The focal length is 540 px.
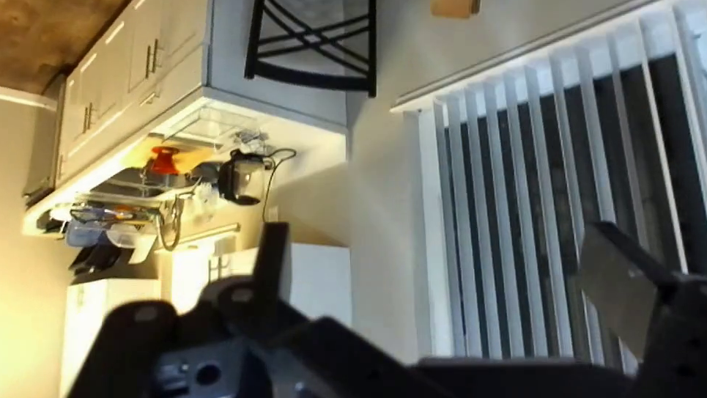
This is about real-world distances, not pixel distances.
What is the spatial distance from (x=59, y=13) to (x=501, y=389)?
4188 millimetres

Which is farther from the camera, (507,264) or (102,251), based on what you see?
(102,251)

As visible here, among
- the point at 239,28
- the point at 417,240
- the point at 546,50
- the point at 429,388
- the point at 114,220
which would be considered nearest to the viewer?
the point at 429,388

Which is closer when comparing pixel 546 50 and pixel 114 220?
pixel 546 50

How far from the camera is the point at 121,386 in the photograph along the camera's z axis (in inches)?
3.44

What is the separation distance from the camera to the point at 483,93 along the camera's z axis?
183.7 cm

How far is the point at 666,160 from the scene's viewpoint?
137.9cm

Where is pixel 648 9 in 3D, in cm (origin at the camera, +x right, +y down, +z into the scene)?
(76.8, -49.6, 142.1)

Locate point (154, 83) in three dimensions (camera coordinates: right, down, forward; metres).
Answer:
(-0.995, -0.575, 2.653)

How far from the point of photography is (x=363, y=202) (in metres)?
2.193

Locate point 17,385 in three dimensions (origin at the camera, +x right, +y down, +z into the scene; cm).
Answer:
(-226.8, 126.3, 358.8)

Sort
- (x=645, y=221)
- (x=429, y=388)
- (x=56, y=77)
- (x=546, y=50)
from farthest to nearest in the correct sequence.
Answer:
1. (x=56, y=77)
2. (x=546, y=50)
3. (x=645, y=221)
4. (x=429, y=388)

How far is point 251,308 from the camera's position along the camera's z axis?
0.364 ft

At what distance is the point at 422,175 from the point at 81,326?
9.395 feet

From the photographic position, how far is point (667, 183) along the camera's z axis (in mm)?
1366

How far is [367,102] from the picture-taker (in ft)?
7.474

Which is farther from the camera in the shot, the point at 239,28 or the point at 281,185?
the point at 281,185

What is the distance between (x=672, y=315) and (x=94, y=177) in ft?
10.730

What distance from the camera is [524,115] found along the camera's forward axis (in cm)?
171.3

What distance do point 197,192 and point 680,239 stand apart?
2.448m

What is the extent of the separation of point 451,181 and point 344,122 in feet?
2.360

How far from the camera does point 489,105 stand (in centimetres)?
181.2

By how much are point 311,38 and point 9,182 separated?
2862 millimetres
